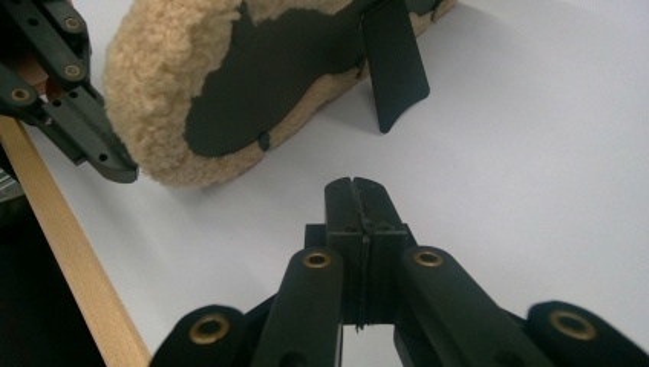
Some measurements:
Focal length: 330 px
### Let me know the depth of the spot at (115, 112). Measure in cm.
About 12.6 cm.

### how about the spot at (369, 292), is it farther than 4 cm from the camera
Yes.

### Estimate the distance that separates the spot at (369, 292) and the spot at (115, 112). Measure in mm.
About 114 mm.

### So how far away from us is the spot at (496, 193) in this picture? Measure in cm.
About 20.2 cm.

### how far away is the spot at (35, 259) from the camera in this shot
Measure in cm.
About 23.4 cm.

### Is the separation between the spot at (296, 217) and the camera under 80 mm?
No.

